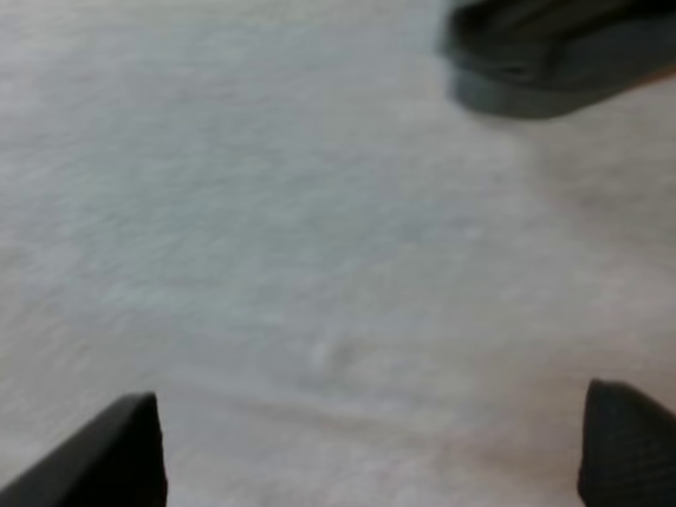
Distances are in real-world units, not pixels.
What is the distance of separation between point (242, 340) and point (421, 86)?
185 millimetres

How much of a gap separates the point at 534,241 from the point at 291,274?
13.8 cm

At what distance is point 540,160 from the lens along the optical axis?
1.320ft

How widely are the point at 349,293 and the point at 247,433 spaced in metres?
0.10

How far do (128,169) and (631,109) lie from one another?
1.008ft

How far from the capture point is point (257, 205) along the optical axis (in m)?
0.44

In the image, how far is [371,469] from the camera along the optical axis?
0.37 meters

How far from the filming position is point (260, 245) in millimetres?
431

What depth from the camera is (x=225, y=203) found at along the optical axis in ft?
1.46

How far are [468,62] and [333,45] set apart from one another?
0.10m

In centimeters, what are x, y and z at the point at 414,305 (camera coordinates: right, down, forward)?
(4.2, 2.9, 39.4)

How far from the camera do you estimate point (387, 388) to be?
384 mm

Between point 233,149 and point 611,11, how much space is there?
230mm

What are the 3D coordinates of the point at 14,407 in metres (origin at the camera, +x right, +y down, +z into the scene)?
(-0.196, 0.093, 0.437)

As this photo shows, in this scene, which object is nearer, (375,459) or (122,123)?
(375,459)

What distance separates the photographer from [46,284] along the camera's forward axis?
46.0 cm

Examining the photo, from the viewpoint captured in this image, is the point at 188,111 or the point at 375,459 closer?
the point at 375,459

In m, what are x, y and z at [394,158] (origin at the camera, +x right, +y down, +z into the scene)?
(0.033, -0.056, 0.426)

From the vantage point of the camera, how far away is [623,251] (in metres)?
0.38

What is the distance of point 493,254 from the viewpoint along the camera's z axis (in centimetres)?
39.2
